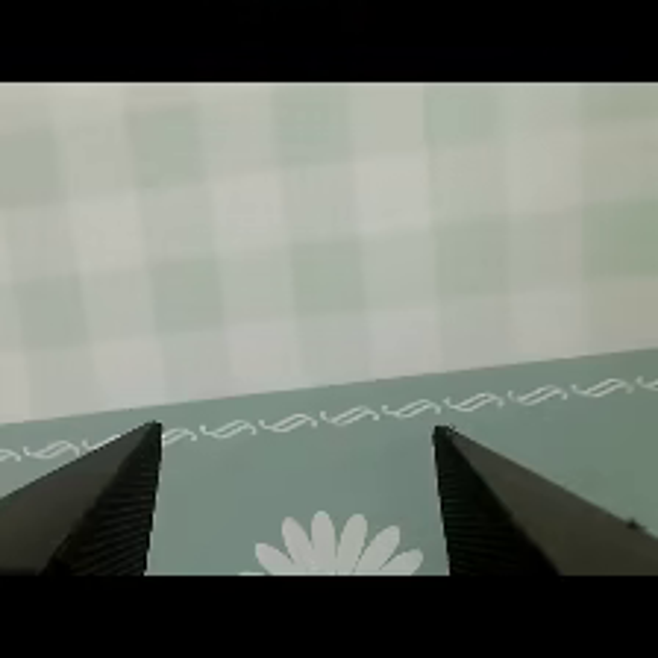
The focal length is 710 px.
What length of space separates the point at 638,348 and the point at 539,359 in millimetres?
54

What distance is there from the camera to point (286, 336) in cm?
39.5

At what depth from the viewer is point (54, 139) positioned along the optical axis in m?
0.382

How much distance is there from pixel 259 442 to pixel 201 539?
6.9cm

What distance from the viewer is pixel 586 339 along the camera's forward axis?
38.7 cm

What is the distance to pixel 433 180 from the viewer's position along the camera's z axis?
14.77 inches

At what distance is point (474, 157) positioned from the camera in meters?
0.372

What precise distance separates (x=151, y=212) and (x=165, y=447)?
134 mm

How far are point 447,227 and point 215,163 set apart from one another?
0.425 ft

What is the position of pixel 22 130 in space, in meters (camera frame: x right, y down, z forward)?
(-0.154, -0.114, 0.382)

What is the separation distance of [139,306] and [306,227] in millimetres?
104

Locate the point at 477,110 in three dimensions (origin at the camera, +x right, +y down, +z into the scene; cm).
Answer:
(8.9, -12.0, 36.6)

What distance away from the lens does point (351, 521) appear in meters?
0.409

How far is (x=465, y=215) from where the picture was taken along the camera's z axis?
37.8 centimetres

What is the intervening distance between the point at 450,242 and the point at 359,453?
129 mm

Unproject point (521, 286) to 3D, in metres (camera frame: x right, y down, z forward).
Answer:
(0.117, -0.030, 0.384)

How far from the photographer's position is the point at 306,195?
380mm

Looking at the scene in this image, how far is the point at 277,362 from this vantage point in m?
0.398
